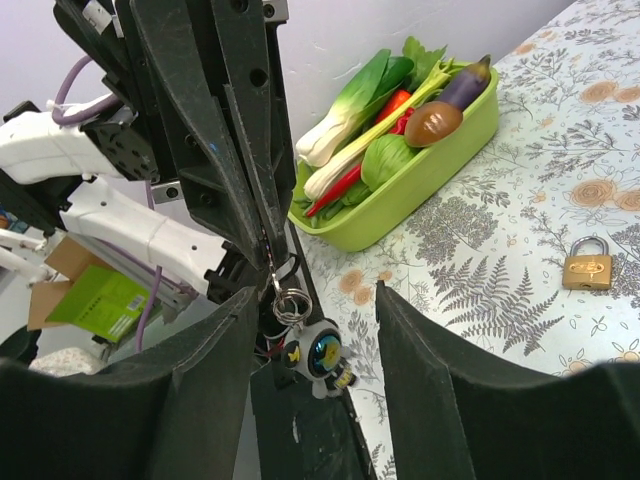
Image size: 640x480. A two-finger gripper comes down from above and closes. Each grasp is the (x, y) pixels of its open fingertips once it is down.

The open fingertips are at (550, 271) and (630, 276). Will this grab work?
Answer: Yes

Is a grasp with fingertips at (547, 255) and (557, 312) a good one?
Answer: No

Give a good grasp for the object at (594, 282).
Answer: [[552, 275], [628, 273]]

